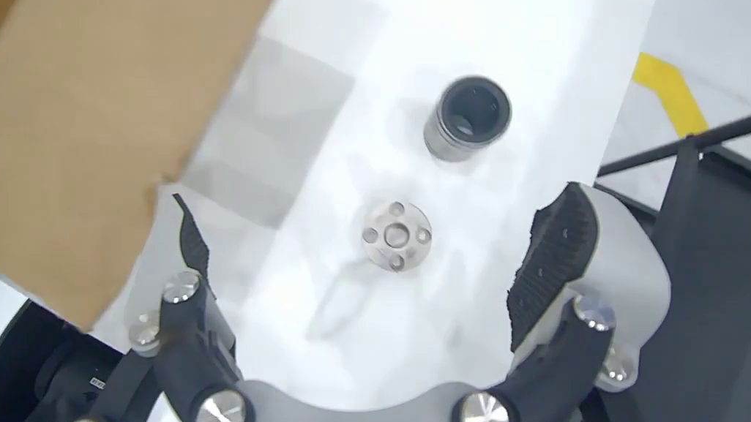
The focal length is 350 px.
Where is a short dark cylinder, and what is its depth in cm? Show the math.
Pixel: (467, 119)
Edges: (436, 103), (499, 138)
Size in the image = sqrt((499 - 436)**2 + (138 - 103)**2) = 72 px
Physical size ~ 4.9 cm
Distance from the camera = focal length * physical size / size in the image = 350 * 4.9 / 72 = 23.8 cm
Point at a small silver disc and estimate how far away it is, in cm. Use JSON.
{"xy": [398, 236], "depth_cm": 28.1}
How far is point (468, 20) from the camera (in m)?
0.315
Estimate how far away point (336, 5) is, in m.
0.322
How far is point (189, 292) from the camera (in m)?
0.085
